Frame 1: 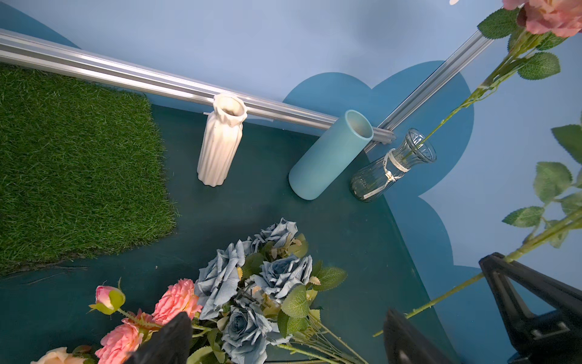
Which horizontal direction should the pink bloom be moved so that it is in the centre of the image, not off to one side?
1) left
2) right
2

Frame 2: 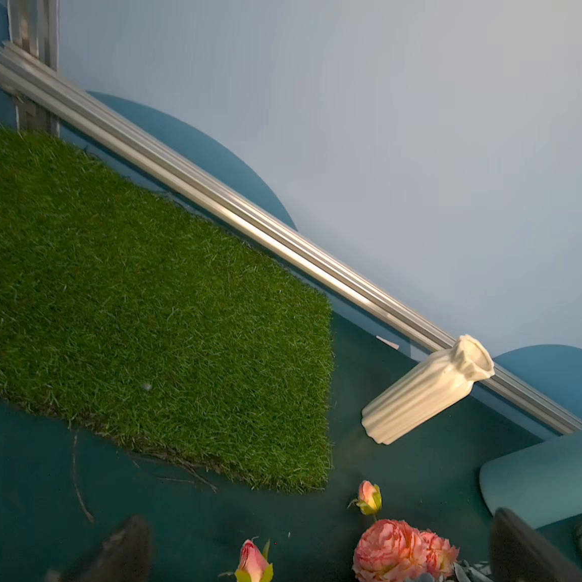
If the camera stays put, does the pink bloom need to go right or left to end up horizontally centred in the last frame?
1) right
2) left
2

